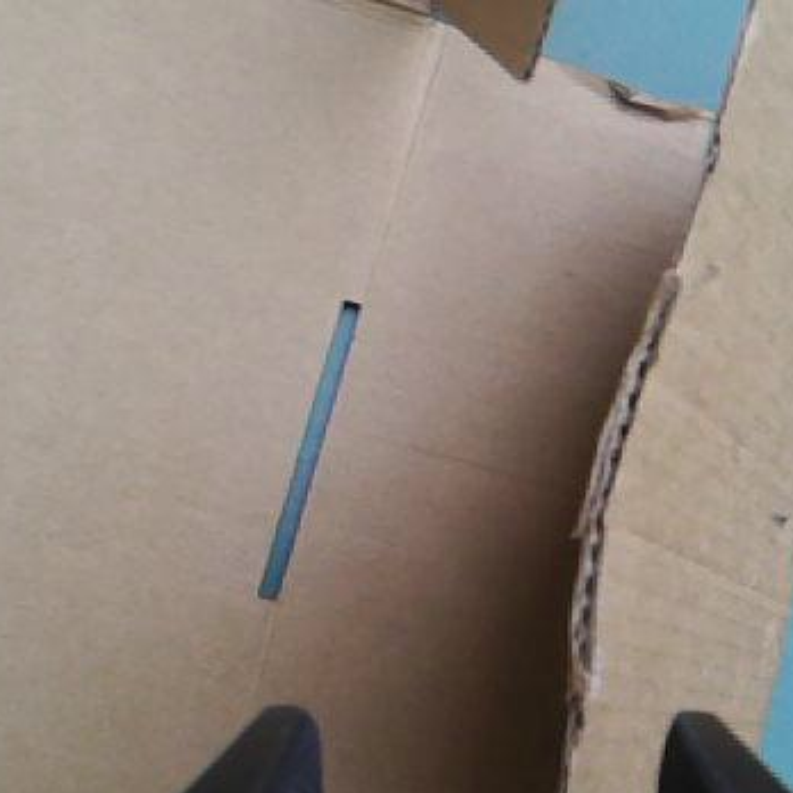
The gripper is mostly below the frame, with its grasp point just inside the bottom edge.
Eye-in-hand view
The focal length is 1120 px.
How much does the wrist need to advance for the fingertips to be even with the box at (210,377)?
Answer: 4.1 in
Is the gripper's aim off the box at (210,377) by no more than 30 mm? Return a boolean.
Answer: False
